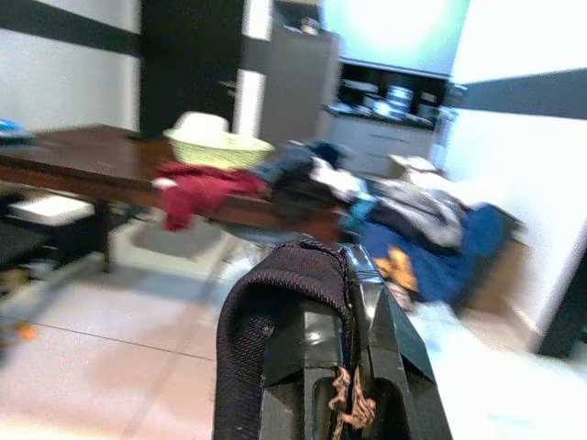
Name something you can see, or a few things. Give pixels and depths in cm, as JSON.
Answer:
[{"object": "black garment", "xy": [271, 315], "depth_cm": 8.2}]

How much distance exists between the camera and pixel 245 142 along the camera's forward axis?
3.463 feet

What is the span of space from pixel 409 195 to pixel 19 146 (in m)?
1.01

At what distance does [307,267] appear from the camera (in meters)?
0.09

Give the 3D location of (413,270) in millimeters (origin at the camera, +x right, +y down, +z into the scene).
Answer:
(259, 120, 806)

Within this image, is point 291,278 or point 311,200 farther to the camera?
point 311,200

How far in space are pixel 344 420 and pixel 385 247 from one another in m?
0.81

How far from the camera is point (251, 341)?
0.09 meters

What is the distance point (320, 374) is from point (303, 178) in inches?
30.56

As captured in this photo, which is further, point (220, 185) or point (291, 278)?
point (220, 185)

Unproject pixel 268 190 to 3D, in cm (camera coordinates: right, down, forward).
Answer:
(-5.8, -5.8, 85.3)

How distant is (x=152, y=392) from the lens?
1.03 metres

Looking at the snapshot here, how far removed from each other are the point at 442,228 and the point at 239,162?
51.6 centimetres

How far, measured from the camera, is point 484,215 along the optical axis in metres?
0.84

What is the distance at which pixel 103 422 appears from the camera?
0.93 metres

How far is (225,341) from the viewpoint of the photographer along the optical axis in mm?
97

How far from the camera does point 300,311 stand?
7.7 centimetres
